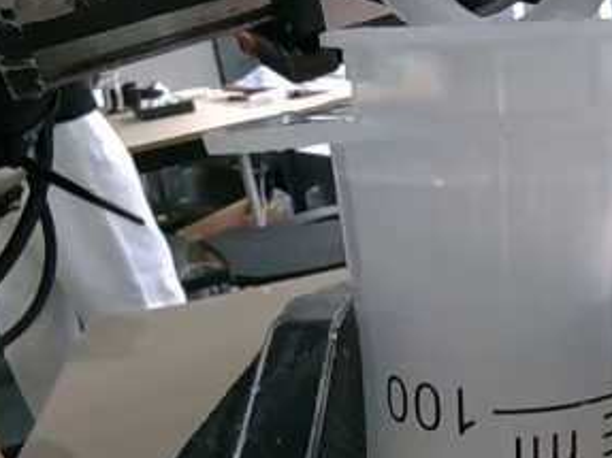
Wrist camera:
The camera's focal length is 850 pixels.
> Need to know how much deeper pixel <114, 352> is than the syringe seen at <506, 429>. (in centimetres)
50.6
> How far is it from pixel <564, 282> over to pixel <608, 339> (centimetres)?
0.8
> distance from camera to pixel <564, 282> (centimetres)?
7.6
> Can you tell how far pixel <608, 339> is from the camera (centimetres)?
7.8
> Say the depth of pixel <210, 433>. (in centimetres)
7.1
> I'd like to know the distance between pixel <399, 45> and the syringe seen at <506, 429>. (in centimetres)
3.8
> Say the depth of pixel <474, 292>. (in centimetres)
7.8
